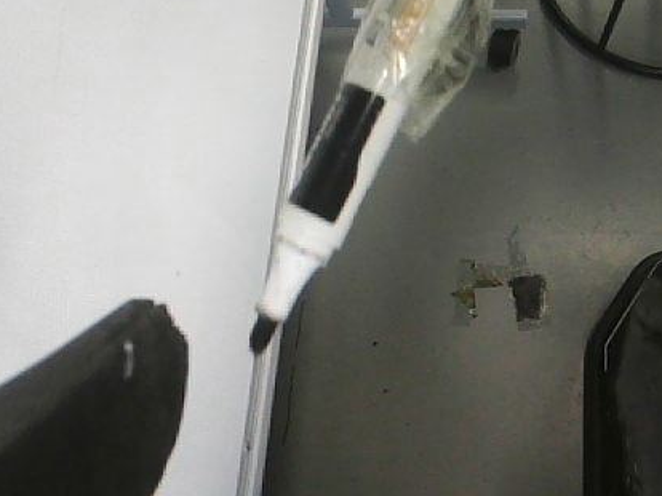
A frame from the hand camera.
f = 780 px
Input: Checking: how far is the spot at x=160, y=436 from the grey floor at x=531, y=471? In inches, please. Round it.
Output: About 40 in, straight-line.
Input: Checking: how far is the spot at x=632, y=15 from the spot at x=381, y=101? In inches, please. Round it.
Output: About 46 in, straight-line.
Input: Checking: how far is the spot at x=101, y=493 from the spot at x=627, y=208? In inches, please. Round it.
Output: About 43 in, straight-line.
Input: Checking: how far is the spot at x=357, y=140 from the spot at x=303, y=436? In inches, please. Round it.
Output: About 39 in, straight-line.
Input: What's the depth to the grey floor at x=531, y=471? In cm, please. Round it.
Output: Close to 104 cm.
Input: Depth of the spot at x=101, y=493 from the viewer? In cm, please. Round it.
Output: The spot at x=101, y=493 sits about 10 cm away.
